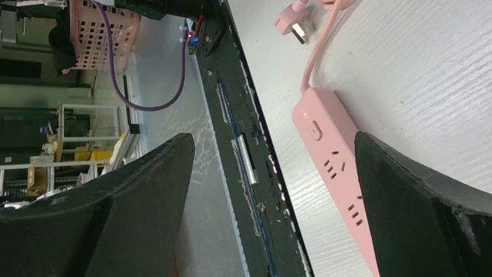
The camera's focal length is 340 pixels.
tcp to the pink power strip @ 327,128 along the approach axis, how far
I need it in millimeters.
83 mm.

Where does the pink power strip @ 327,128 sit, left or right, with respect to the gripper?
Right.

